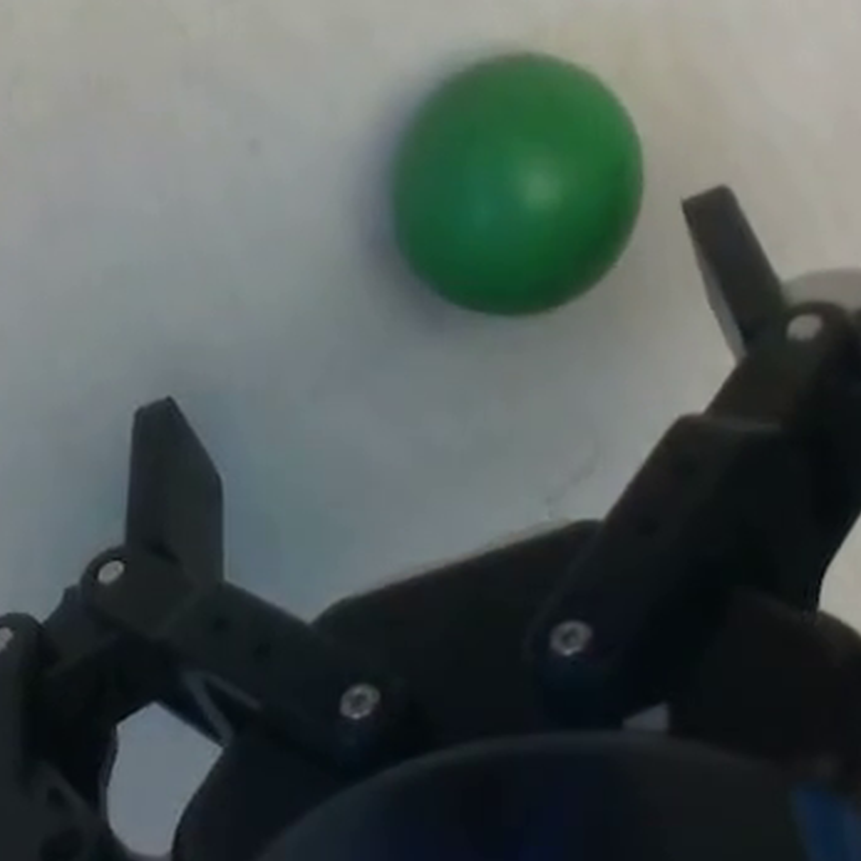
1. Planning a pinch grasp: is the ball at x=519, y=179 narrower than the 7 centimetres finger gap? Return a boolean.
true
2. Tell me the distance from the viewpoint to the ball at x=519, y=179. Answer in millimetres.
That's 256 millimetres.
